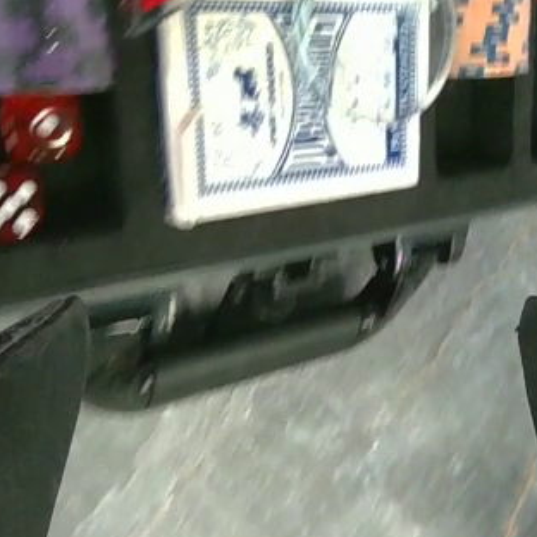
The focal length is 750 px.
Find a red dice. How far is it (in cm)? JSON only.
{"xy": [40, 123], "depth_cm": 19.6}
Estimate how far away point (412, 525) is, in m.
0.375
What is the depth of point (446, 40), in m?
0.240
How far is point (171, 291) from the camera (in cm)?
22.1
